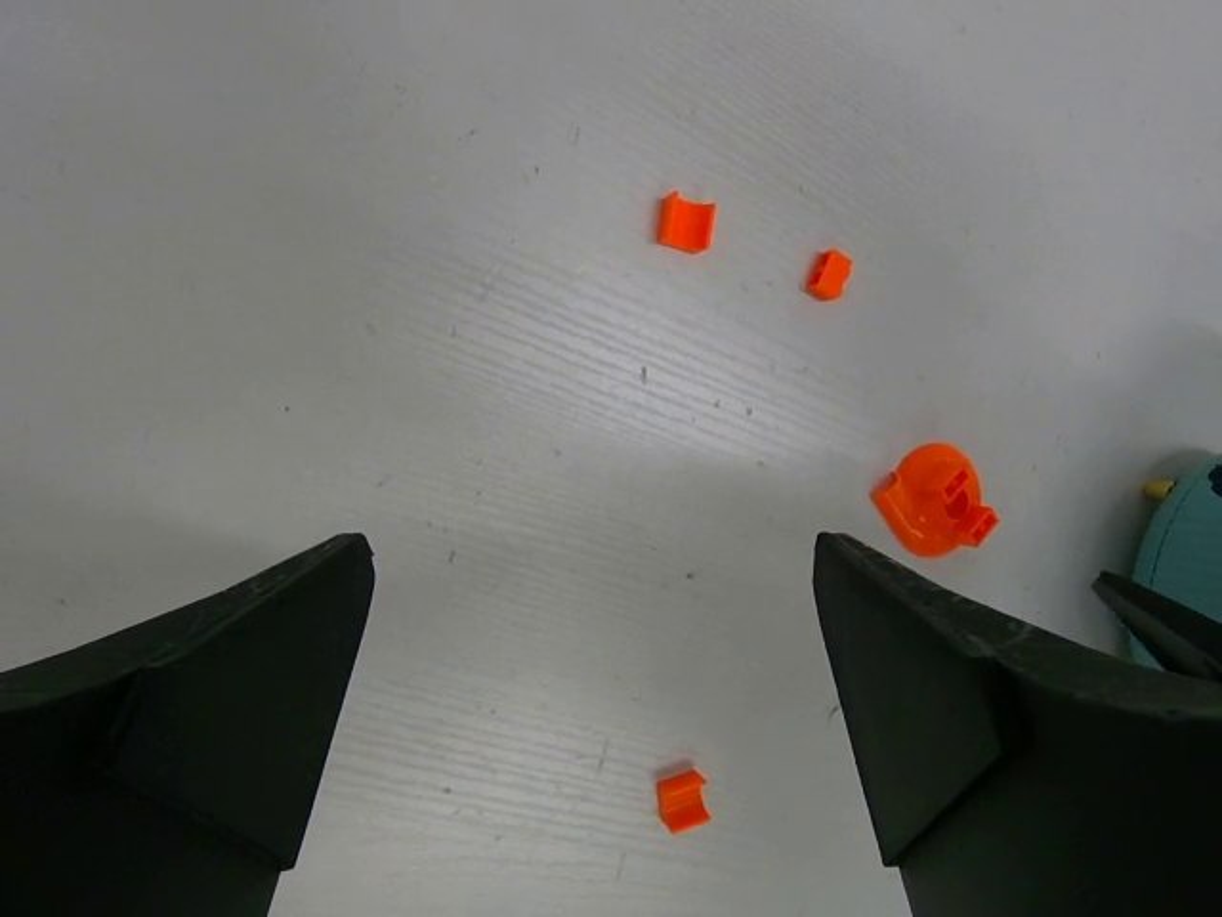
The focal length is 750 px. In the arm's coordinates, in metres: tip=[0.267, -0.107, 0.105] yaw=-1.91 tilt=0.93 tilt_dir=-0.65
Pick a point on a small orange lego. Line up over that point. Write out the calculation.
Small orange lego: at (927, 497)
Where the gripper would land: (484, 515)
Gap right in the picture ≈ 0.176 m
Gap up in the picture ≈ 0.002 m
Picture right, in the arm's axes = (cos(yaw), sin(yaw)) = (cos(-1.91), sin(-1.91)) = (-0.333, -0.943)
Picture up, in the arm's axes = (-sin(yaw), cos(yaw)) = (0.943, -0.333)
Move = gap right * picture right + gap up * picture up = 0.176 * (-0.333, -0.943) + 0.002 * (0.943, -0.333) = (-0.057, -0.167) m
Target = tip + move = (0.267, -0.107) + (-0.057, -0.167) = (0.210, -0.274) m
Distance to move = sqrt((-0.057)^2 + (-0.167)^2) = 0.176 m
Already lined up (within 0.02 m)? 0.176 >= 0.02, so no
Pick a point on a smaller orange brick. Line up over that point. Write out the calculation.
Smaller orange brick: at (833, 266)
Where the gripper would land: (484, 515)
Gap right in the picture ≈ 0.128 m
Gap up in the picture ≈ 0.088 m
Picture right, in the arm's axes = (cos(yaw), sin(yaw)) = (cos(-1.91), sin(-1.91)) = (-0.333, -0.943)
Picture up, in the arm's axes = (-sin(yaw), cos(yaw)) = (0.943, -0.333)
Move = gap right * picture right + gap up * picture up = 0.128 * (-0.333, -0.943) + 0.088 * (0.943, -0.333) = (0.040, -0.150) m
Target = tip + move = (0.267, -0.107) + (0.040, -0.150) = (0.307, -0.257) m
Distance to move = sqrt(0.040^2 + (-0.150)^2) = 0.155 m
Already lined up (within 0.02 m)? 0.155 >= 0.02, so no
